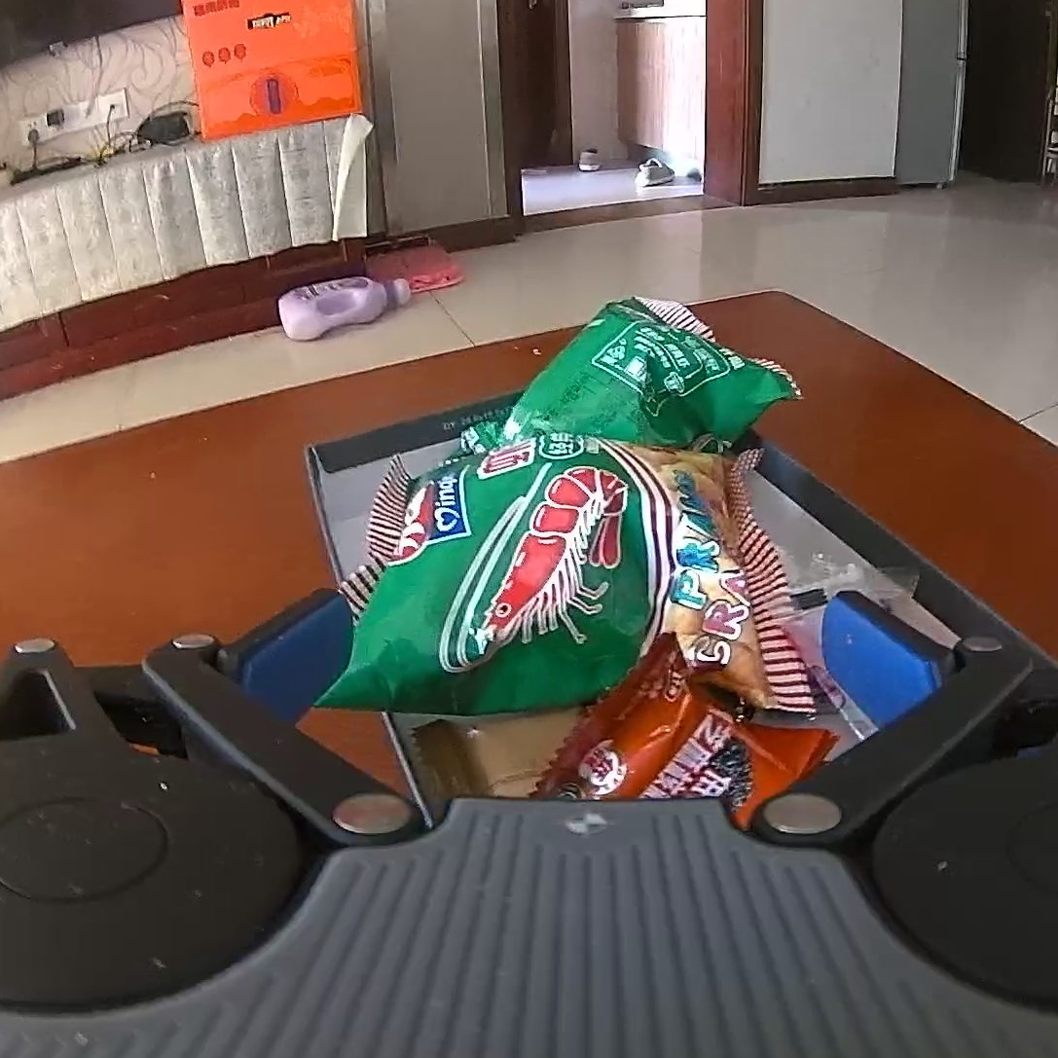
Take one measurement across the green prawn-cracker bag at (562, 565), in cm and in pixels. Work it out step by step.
Real size ≈ 7.3 cm
Edges: (561, 433), (565, 706)
Size in pixels = √((565 - 561)² + (706 - 433)²) = 273 px
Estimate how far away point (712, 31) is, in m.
2.399
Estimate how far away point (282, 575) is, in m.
0.273
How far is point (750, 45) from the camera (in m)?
2.297
